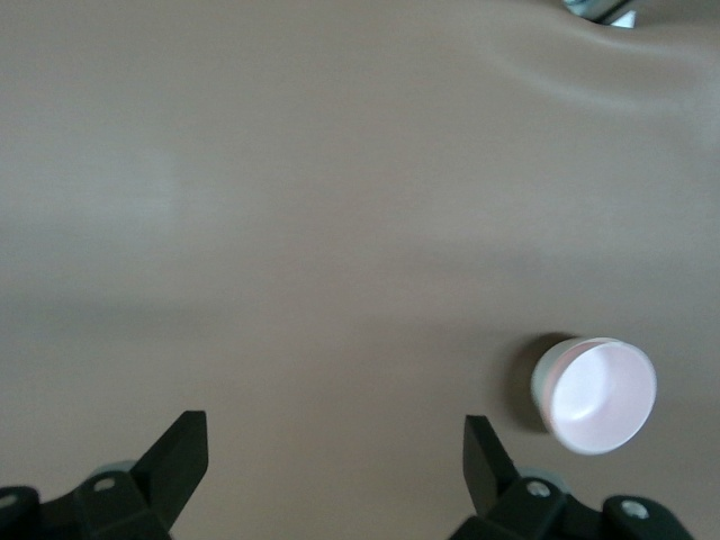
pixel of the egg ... No egg visible
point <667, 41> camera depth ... 0.46 m
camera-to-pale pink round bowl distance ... 0.48 m
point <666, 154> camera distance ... 0.48 m
